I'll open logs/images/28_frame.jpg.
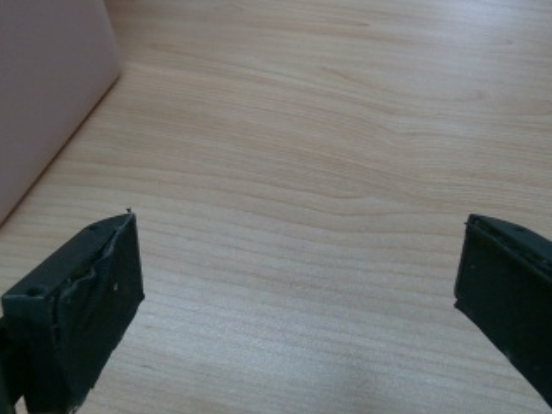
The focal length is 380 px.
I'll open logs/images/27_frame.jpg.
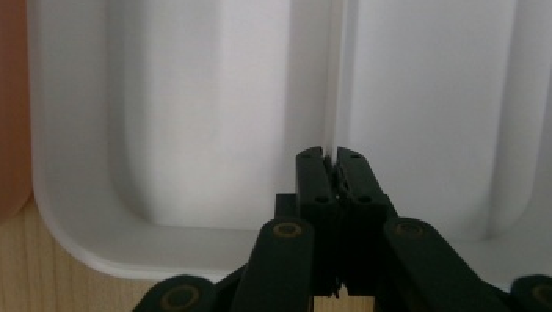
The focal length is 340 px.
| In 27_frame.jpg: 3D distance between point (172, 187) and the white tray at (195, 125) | 2.3 cm |
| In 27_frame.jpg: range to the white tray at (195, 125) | 11.8 cm |
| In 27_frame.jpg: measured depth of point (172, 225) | 11.3 cm |
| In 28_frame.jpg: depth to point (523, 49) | 25.4 cm |
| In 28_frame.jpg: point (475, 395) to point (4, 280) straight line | 19.3 cm |
